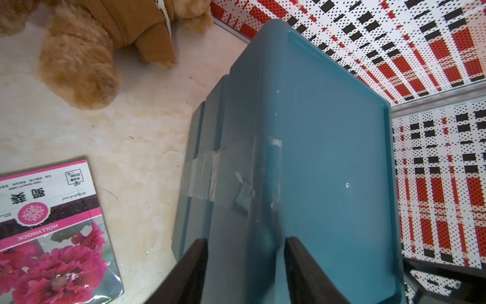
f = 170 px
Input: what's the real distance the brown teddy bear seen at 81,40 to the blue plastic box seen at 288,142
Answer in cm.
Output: Looks like 23 cm.
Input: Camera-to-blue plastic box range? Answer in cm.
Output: Looks like 12 cm.
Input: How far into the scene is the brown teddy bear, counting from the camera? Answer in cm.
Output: 17 cm.
